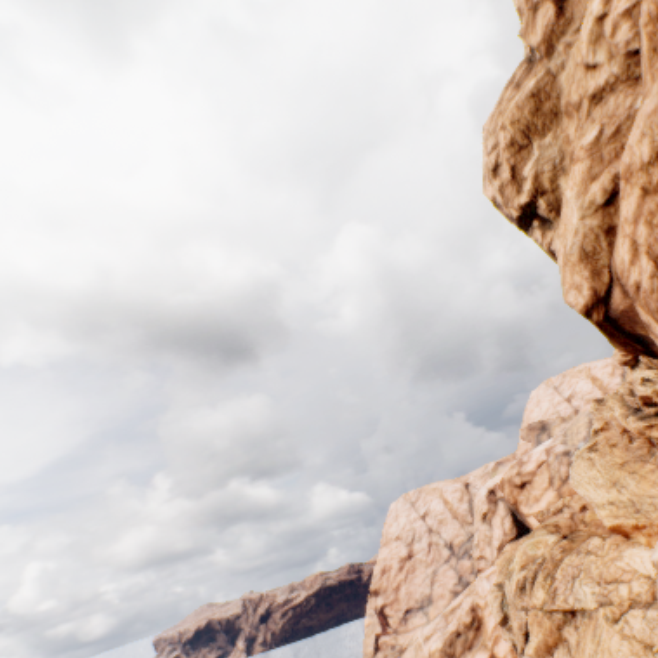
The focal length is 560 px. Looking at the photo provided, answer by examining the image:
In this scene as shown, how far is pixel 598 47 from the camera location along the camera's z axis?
336 inches

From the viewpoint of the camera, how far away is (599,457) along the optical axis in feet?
189

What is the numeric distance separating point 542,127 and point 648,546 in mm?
58240

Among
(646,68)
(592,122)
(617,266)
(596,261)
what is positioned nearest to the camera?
(646,68)

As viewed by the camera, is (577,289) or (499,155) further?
(499,155)

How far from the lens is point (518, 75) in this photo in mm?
12808

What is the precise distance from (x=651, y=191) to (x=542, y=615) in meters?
63.1

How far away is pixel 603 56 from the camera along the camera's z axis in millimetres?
8433

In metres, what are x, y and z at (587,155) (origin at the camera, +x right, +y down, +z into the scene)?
(3.94, -2.60, 8.22)

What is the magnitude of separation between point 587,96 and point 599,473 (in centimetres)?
5931

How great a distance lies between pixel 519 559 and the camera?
208 feet

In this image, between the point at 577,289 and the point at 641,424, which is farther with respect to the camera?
the point at 641,424

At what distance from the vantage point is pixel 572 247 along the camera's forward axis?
27.6 feet

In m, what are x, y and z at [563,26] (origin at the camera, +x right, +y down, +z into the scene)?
(4.34, -5.45, 10.24)

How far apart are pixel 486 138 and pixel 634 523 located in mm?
54463

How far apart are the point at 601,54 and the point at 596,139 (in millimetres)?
1386

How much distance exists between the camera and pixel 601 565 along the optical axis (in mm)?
54836

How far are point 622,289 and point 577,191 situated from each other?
186 cm

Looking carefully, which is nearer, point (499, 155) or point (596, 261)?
point (596, 261)

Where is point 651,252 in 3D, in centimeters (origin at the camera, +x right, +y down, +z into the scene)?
(409, -96, 662)

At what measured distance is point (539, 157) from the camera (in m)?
10.9

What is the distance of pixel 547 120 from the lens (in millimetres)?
10619

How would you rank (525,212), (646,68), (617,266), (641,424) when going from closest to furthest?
(646,68), (617,266), (525,212), (641,424)
